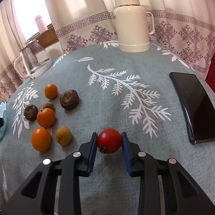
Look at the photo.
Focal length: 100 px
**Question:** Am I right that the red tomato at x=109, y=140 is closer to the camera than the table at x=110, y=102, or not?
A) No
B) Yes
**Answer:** B) Yes

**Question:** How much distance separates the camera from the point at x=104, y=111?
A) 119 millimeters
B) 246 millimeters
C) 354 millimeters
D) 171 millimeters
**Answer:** D) 171 millimeters

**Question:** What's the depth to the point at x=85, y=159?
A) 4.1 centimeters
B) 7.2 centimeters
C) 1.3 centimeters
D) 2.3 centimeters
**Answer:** B) 7.2 centimeters

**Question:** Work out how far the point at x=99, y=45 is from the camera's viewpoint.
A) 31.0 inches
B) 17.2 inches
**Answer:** B) 17.2 inches

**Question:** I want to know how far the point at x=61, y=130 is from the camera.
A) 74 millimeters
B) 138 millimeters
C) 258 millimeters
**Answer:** B) 138 millimeters

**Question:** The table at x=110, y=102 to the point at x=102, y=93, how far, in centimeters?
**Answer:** 3.0 centimeters

